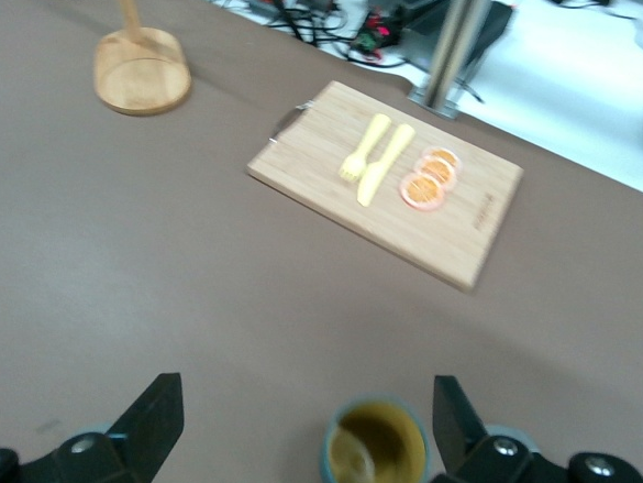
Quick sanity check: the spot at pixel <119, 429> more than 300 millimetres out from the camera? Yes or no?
No
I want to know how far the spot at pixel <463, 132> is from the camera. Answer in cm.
68.3 centimetres
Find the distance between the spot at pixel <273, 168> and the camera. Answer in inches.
22.8 inches
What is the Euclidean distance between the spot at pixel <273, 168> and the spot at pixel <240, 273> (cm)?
15.7 centimetres
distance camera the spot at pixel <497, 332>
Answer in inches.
19.5 inches
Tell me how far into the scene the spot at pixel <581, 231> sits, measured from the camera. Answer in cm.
59.2 centimetres
